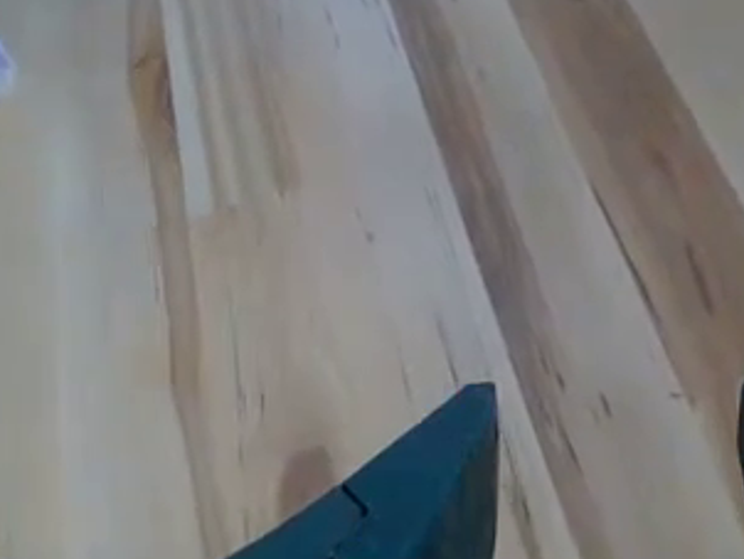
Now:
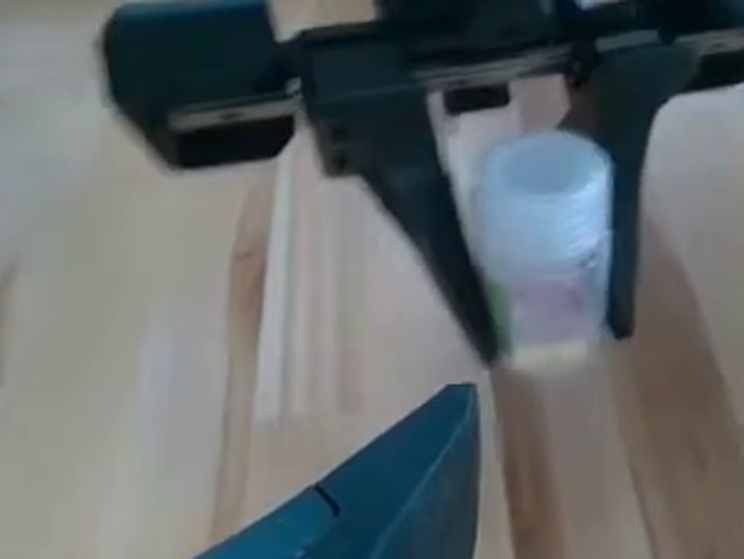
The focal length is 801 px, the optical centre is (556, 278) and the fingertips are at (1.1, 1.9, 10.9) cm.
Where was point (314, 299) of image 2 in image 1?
[225, 84]
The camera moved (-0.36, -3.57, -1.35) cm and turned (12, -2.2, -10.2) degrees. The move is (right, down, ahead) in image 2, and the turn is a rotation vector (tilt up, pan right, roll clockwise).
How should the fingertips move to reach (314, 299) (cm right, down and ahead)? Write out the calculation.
Match in image 1: (225, 84)
Lens distortion: small
Without the rotation = (225, 84) rotated by (-12, 2.2, 10.2) degrees = (294, 206)
Disparity in y = 206 − 299 = -93 px
Pixels from centre = 206 − 278 = -72 px
Depth = (focal length × move down − pixels from centre × move ahead) ÷ disparity = (801 × (-3.57) − (-72) × (-1.35)) ÷ (-93) = (-2859.57 − 97.2) ÷ (-93) = -2956.77 ÷ (-93) = 31.8 cm
Right of the camera = (x − centre x) × depth ÷ focal length = (314 − 556) × 31.8 ÷ 801 = -9.6 cm
Down from the camera = (y − centre y) × depth ÷ focal length = (299 − 278) × 31.8 ÷ 801 = 0.8 cm
Offset = (right, down, depth) − fingertips = (-9.6, 0.8, 31.8) − (1.1, 1.9, 10.9) = (-10.7, -1.1, 20.9) cm
Between the fingers? no
